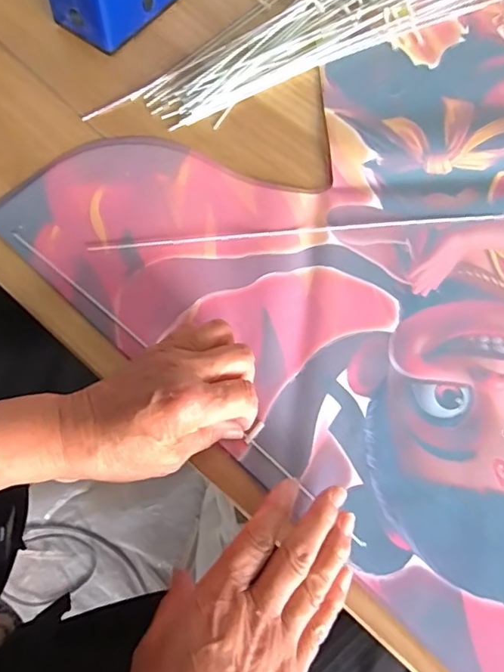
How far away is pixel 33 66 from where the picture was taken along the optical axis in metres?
0.44

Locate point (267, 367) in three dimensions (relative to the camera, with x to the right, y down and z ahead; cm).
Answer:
(1.0, 2.2, 36.3)

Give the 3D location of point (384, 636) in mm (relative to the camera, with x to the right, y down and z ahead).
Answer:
(81, 184, 319)

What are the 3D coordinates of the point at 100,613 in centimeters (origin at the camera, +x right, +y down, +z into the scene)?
(-10.9, 19.7, 36.6)

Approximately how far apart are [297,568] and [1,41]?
1.611 feet

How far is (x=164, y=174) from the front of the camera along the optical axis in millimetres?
411

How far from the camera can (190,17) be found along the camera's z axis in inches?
18.99

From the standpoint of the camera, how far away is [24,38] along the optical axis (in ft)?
1.49

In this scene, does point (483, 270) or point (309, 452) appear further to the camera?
point (483, 270)

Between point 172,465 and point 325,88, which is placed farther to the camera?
point 325,88

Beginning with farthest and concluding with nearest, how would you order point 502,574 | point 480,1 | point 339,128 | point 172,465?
1. point 480,1
2. point 339,128
3. point 502,574
4. point 172,465

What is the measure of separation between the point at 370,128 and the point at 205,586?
1.217ft

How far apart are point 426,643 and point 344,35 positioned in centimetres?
48.4

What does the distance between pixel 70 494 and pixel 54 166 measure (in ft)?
1.89

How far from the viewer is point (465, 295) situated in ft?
1.29

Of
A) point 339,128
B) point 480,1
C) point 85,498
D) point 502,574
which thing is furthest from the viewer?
point 85,498

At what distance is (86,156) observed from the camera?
0.41 meters

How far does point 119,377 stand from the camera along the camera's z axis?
305mm

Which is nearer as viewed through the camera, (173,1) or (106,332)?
(106,332)

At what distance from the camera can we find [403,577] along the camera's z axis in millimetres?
324

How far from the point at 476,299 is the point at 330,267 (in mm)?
113

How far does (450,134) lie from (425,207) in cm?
7.7

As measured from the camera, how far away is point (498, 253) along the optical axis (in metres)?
0.41
